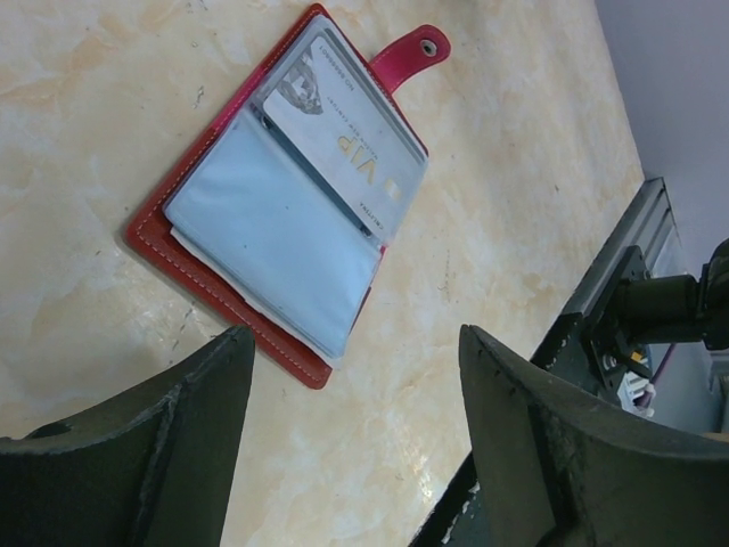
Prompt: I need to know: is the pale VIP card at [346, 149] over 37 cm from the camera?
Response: No

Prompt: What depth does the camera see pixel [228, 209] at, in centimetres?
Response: 18.4 cm

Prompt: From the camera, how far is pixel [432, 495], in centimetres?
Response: 26.2 cm

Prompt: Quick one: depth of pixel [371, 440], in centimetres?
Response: 23.5 cm

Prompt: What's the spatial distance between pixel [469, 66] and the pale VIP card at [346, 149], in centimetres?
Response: 17.5 cm

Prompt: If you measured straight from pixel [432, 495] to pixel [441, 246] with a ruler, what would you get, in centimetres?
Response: 14.0 cm

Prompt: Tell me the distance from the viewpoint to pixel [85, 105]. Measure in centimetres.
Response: 16.2 cm

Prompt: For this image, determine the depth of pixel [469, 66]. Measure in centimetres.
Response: 35.2 cm

